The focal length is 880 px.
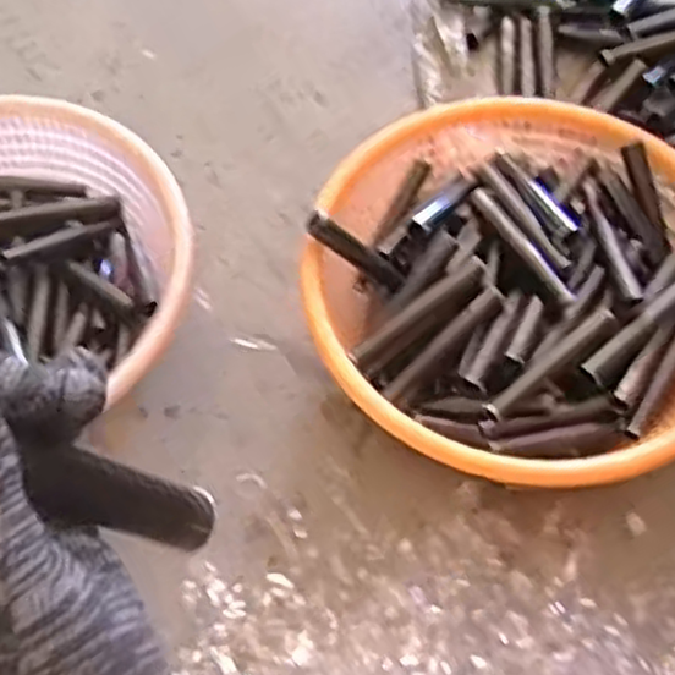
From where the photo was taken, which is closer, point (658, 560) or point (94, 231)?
point (658, 560)

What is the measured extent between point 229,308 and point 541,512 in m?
0.380

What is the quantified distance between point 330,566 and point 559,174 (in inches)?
18.79

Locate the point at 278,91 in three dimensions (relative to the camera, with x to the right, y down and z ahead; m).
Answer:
(-0.075, -0.297, 1.079)

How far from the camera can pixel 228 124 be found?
1.049 metres

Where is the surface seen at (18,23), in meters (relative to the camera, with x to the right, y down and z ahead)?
(-0.412, -0.401, 1.119)

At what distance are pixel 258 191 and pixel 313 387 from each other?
0.834 ft

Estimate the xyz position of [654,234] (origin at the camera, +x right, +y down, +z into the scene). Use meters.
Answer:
(0.307, -0.099, 0.887)

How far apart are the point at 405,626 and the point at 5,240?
1.852ft

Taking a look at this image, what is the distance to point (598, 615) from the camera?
737 millimetres

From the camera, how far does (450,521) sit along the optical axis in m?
0.806

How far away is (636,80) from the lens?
1.034 metres

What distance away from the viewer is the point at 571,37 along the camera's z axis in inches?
42.43

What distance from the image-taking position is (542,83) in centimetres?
108.3

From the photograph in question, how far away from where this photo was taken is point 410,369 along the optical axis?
845 mm

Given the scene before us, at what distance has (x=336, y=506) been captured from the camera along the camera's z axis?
824mm

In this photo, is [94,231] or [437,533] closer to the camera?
[437,533]

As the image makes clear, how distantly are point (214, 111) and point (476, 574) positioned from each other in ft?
2.029

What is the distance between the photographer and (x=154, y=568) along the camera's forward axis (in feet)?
2.549

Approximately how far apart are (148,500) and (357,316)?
0.639 m
